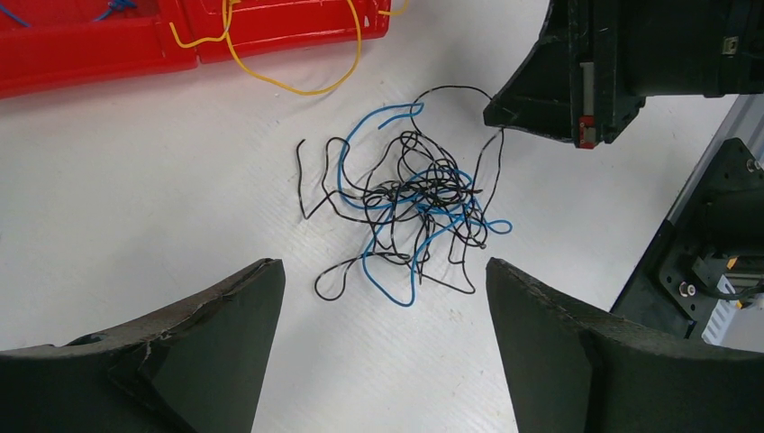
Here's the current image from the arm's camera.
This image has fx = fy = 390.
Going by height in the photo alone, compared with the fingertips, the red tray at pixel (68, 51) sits higher.
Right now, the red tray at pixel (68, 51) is 19cm from the gripper tips.
